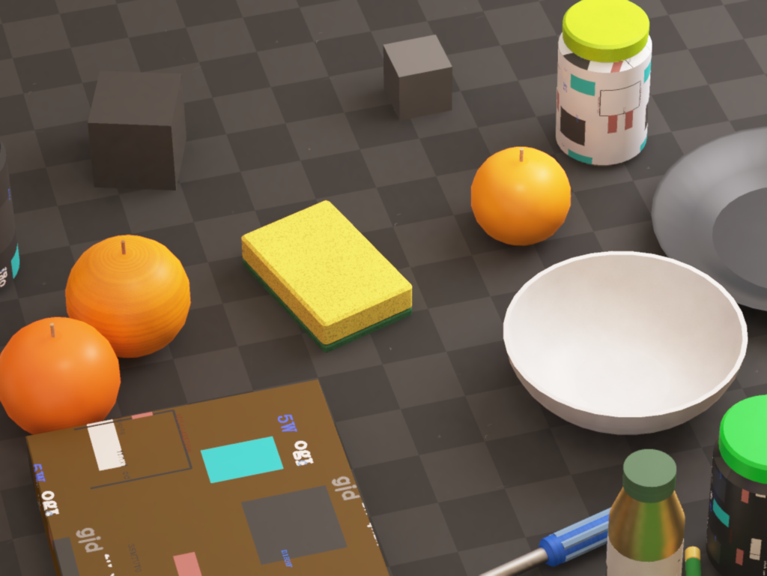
[request] Distance of the cube at (x=417, y=77) from the lens? Report lengths in metres. Number only.
[reply] 2.17
[request] does the camera sit more than 0.9 meters from the sponge at (x=326, y=276)
(yes/no)
[reply] Yes.
[request] Point (x=55, y=540) is how far from the camera? Report lengths in metres. Number only.
[reply] 1.85
[request] Report the depth value at point (x=667, y=49). Report lengths in metres. Number only.
[reply] 2.25
[request] Determine whether the bowl at (x=625, y=341) is located at a distance greater than 1 meter from the camera. (yes/no)
[reply] Yes.
[request] How far is it from the screwdriver at (x=559, y=546) over to the sponge at (x=326, y=276)? Report lengths in metres. Number only.
[reply] 0.28
